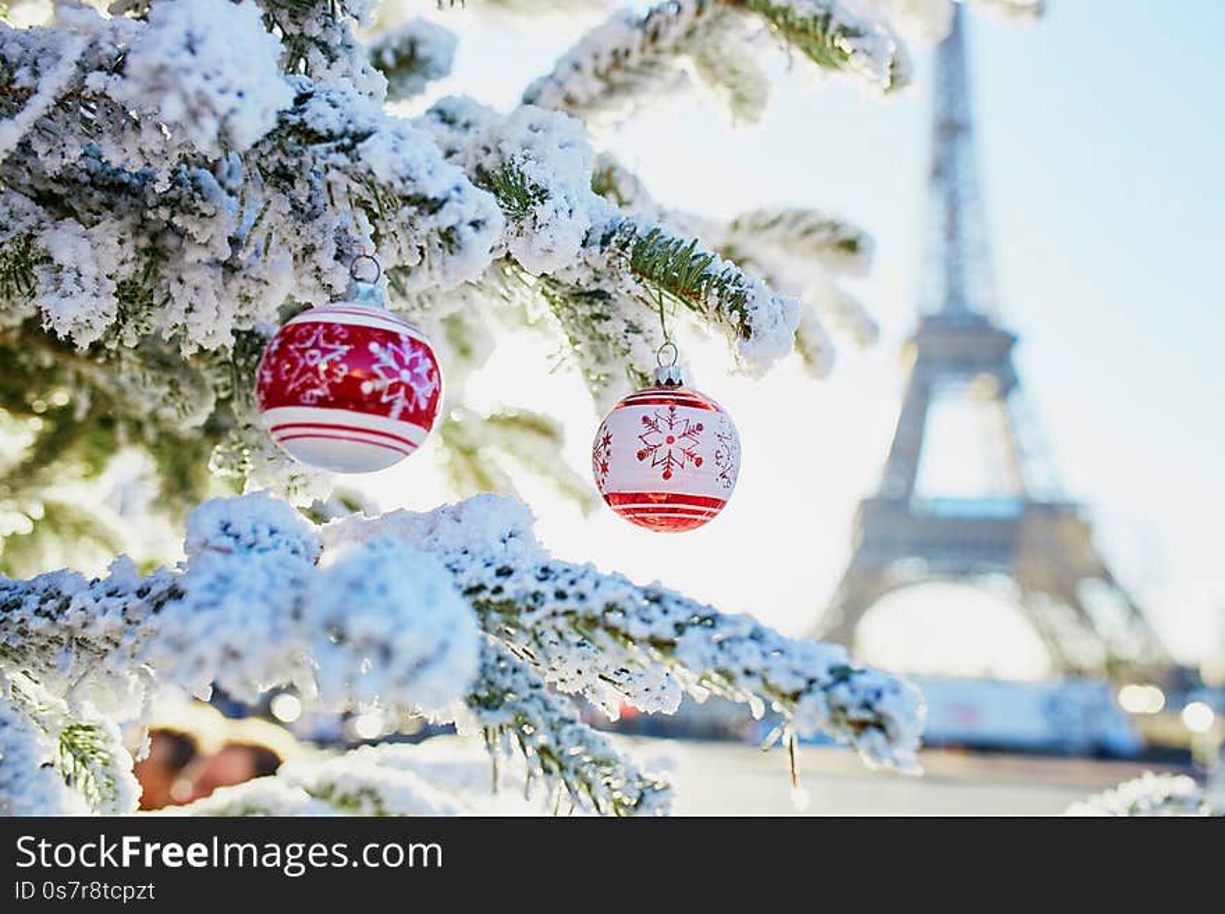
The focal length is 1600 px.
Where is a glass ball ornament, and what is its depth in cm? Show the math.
Location: (667, 457)
Opposite edges: (661, 532), (673, 366)
Size in the image = sqrt((673 - 661)**2 + (532 - 366)**2) = 166 px
Real size ~ 6.7 cm
Depth = focal length * real size / size in the image = 1600 * 6.7 / 166 = 64.6 cm
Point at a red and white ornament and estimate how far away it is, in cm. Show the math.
Location: (348, 387)
Opposite edges: (256, 383), (441, 391)
Size in the image = sqrt((441 - 256)**2 + (391 - 383)**2) = 185 px
Real size ~ 6.0 cm
Depth = focal length * real size / size in the image = 1600 * 6.0 / 185 = 51.9 cm
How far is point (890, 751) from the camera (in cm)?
41.9
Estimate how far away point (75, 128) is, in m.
0.520
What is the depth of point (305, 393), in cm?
51.7
